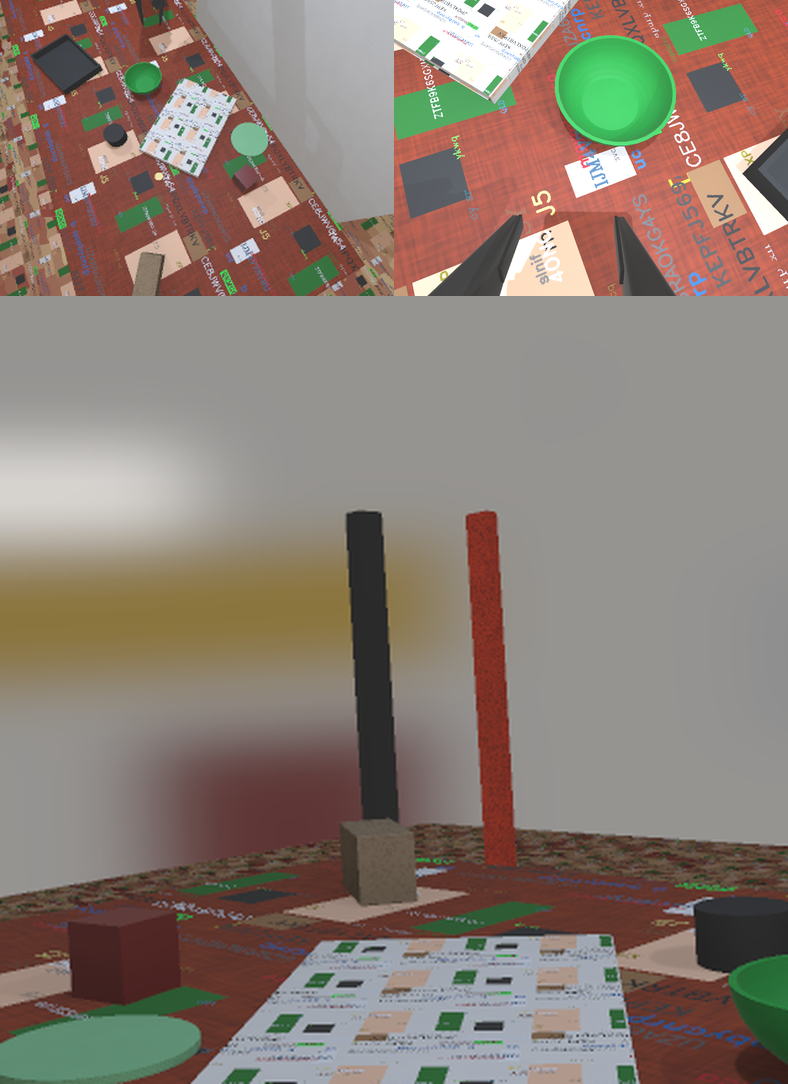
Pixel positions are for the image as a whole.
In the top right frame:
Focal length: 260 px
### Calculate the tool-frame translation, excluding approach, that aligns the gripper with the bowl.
Roughly 1.2 in right and 1.0 in up.

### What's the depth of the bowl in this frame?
The depth is 9.5 in.

